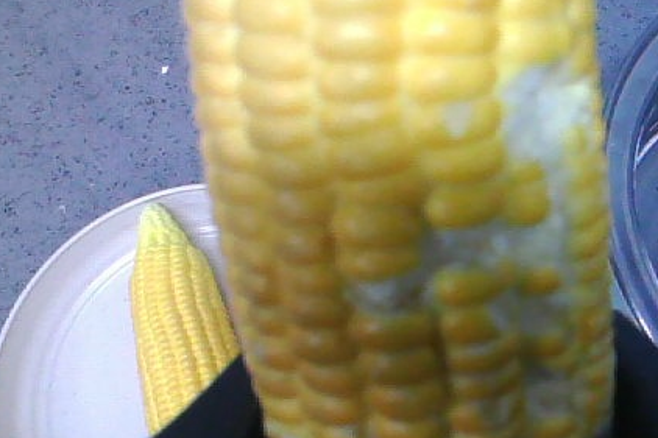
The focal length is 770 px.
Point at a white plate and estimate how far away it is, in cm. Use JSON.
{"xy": [61, 396], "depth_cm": 38.9}
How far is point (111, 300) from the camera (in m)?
0.408
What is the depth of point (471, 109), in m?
0.075
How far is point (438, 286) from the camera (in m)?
0.080
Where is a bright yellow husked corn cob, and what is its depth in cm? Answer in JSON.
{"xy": [390, 3], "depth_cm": 7.2}
